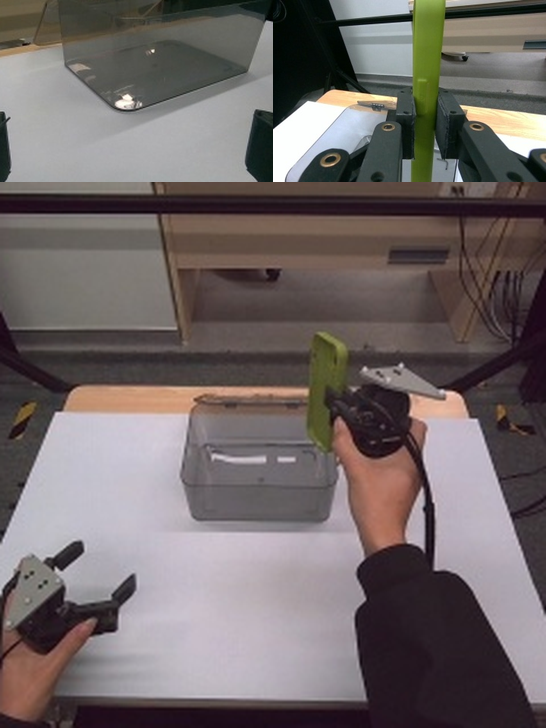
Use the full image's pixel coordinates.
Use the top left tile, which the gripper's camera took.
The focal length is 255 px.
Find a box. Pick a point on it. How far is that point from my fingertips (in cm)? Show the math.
Where the fingertips would meet: at (122, 122), depth ≈ 11.4 cm
Box: at (163, 40), depth ≈ 24.8 cm
Ahead = object depth - fingertip depth = 24.8 - 11.4 = 13.4 cm
Right of the fingertips ≈ 5.1 cm
Down from the fingertips ≈ -7.1 cm
Distance = sqrt(ahead^2 + right^2 + down^2) = sqrt(13.4^2 + 5.1^2 + (-7.1)^2) = 16.0 cm
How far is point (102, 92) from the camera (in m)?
0.291
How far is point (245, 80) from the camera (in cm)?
33.7
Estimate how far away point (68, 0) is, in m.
0.303
